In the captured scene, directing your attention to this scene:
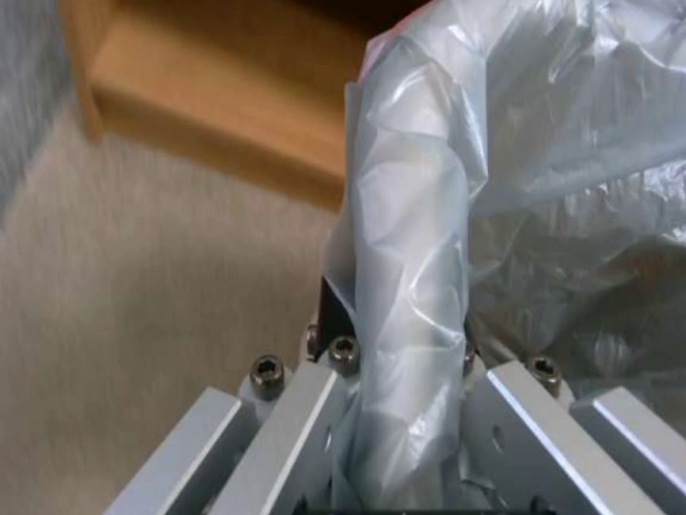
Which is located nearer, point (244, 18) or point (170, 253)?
point (170, 253)

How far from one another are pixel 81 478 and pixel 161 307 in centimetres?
11.7

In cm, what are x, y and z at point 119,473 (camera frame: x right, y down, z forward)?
(-17.8, 12.9, 30.9)

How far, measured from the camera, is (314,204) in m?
0.460

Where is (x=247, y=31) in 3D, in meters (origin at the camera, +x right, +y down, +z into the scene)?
(-0.109, -0.193, 0.437)

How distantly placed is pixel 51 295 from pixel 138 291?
0.067 meters

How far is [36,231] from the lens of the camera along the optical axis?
0.346 m

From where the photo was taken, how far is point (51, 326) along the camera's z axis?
326mm

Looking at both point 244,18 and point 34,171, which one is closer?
point 34,171

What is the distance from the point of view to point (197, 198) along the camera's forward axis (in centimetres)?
41.4

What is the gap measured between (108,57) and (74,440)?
0.832 ft

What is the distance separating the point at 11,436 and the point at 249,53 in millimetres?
336

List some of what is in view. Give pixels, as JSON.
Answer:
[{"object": "bag", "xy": [414, 280]}]

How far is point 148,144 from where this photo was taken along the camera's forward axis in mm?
409

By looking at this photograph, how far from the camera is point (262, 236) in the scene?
1.402ft

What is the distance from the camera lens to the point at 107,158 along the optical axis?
1.288 feet

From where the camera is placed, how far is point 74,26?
12.06 inches

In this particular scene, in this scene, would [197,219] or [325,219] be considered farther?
[325,219]
